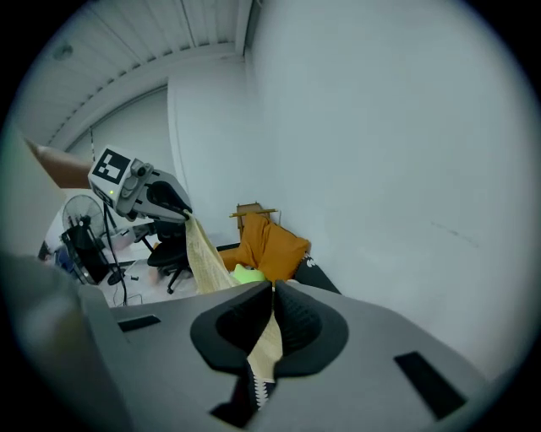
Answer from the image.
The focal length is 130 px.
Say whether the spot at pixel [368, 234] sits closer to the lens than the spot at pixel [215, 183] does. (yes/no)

Yes

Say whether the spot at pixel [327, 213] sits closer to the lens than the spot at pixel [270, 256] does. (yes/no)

Yes

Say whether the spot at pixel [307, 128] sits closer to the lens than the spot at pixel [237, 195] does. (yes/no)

Yes

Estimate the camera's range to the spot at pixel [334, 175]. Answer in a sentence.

I'd say 17.5 inches.

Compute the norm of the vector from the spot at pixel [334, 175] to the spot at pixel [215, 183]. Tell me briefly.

Looks like 61.3 inches.

